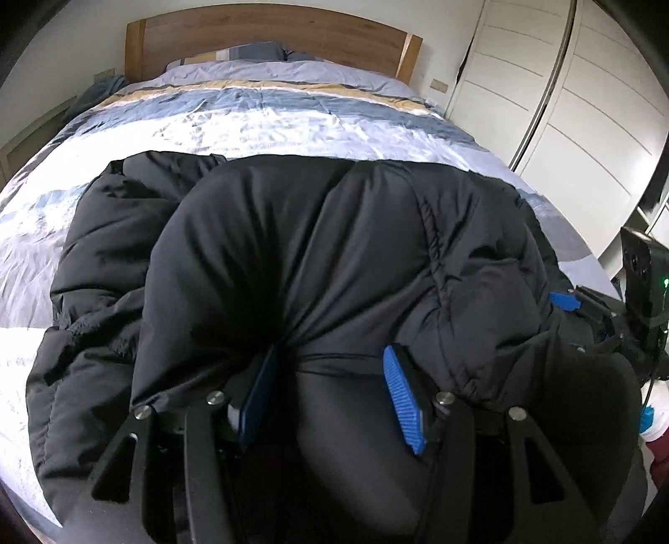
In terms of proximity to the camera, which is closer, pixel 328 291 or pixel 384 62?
pixel 328 291

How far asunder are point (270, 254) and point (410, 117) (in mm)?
965

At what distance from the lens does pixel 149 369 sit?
0.082 m

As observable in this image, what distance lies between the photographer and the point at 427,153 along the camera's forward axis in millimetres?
502

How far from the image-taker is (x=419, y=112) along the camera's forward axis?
923 millimetres

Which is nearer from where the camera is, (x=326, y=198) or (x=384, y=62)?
(x=326, y=198)

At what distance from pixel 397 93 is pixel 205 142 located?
1.162 m

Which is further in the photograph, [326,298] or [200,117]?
[200,117]

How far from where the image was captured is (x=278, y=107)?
536 millimetres

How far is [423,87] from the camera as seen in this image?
1409 millimetres

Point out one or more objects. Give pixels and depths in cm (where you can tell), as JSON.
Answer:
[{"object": "large black puffer jacket", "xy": [318, 251], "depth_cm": 11.8}, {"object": "bed", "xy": [268, 121], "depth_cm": 45.5}, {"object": "wooden headboard", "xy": [271, 29]}]

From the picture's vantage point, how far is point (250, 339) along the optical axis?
0.108 metres

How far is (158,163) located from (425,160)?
1.575ft

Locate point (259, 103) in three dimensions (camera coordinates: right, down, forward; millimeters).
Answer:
(-187, -463, 539)

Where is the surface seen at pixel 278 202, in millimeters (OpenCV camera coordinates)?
(-25, -38, 117)

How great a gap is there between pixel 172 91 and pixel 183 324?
1004 millimetres

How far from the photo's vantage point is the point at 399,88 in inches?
41.92

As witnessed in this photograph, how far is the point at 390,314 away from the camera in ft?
0.402
